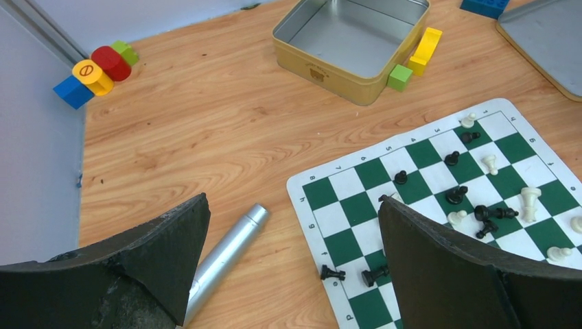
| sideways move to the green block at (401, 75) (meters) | right 0.151 |
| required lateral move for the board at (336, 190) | right |
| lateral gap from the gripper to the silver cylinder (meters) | left 0.091 |
